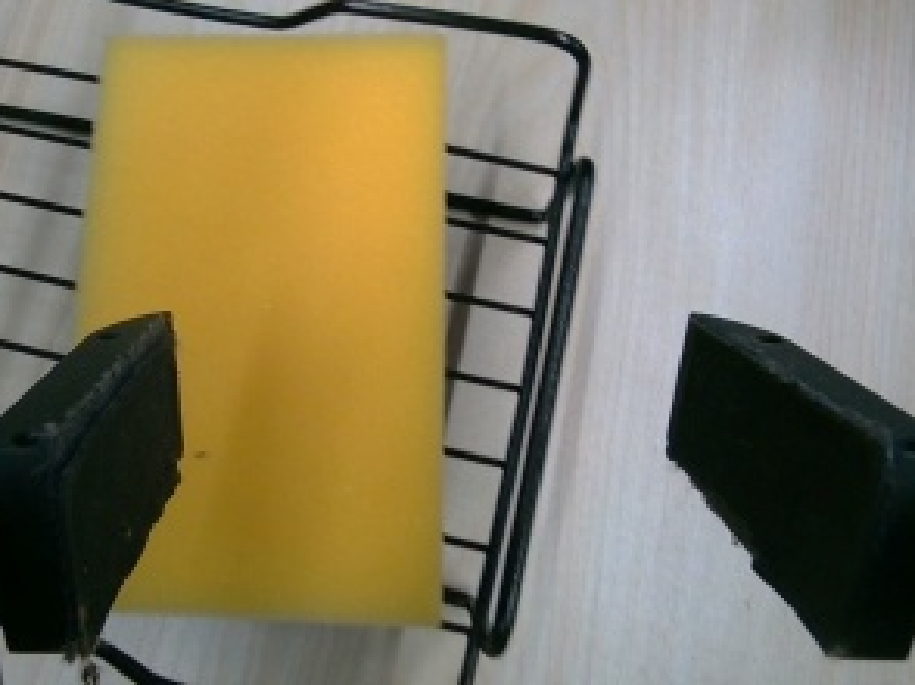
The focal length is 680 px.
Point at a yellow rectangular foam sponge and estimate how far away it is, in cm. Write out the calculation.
Location: (262, 235)
Edge pixels: (261, 38), (261, 614)
Apparent size = 614 − 38 = 576 px
Physical size ≈ 10.8 cm
Distance from the camera = focal length × physical size ÷ apparent size = 680 × 10.8 ÷ 576 = 12.8 cm
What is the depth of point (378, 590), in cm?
11.4
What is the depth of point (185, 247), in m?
0.127
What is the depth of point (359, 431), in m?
0.119
